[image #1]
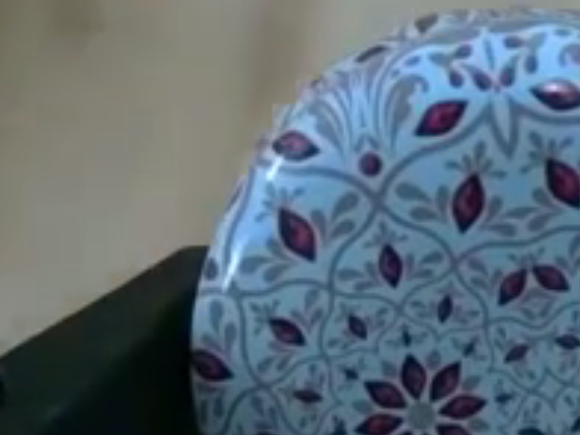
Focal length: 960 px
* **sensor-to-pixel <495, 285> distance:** 3.2 in
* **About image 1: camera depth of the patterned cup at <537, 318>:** 3.2 in
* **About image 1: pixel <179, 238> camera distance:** 12.3 in
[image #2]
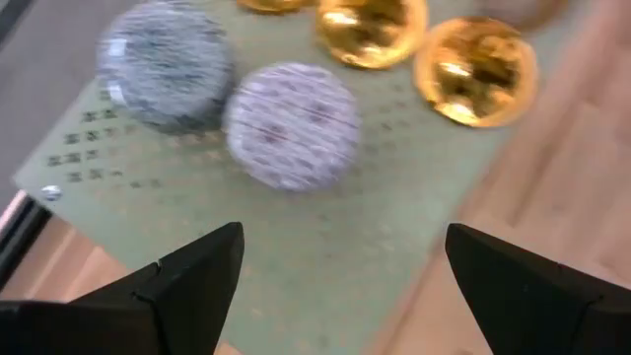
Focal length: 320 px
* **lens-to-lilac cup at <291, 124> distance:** 5.7 in
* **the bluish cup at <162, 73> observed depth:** 5.7 in
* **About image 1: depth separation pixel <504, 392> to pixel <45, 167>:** 9.3 in
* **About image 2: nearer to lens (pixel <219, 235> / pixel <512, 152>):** Pixel <219, 235>
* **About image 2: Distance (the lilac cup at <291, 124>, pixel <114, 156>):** 4.3 in
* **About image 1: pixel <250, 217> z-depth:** 3.3 in
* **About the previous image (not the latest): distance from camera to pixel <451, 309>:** 3.2 in
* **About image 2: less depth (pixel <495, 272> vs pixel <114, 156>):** Pixel <495, 272>
